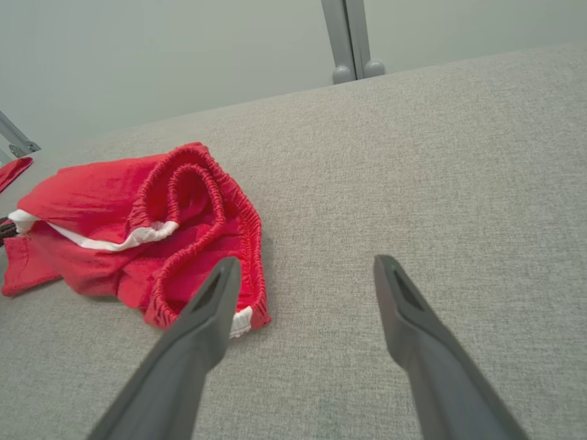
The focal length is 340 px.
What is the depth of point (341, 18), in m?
0.64
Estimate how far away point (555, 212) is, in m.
0.20
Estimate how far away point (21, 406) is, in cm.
22.7
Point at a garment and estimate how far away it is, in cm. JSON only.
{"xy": [132, 222], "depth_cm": 20.8}
